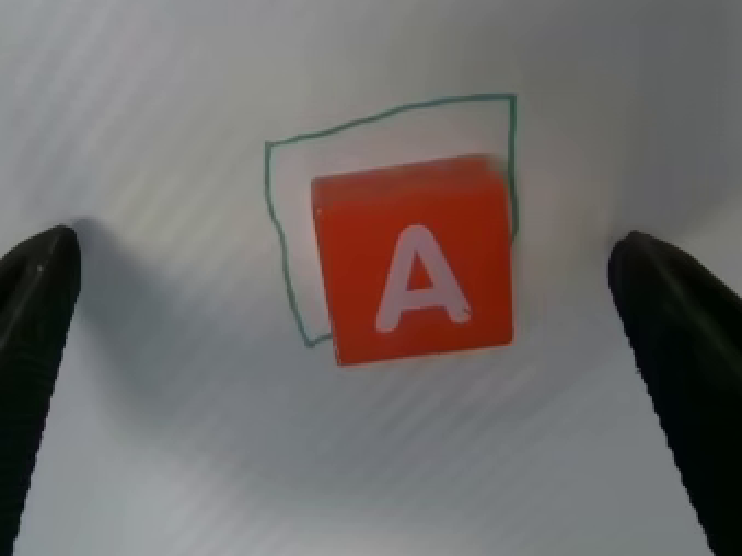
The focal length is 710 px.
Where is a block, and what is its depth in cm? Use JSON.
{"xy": [419, 261], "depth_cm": 11.1}
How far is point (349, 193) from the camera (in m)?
0.112
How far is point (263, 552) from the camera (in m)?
0.154
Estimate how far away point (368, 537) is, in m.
0.152
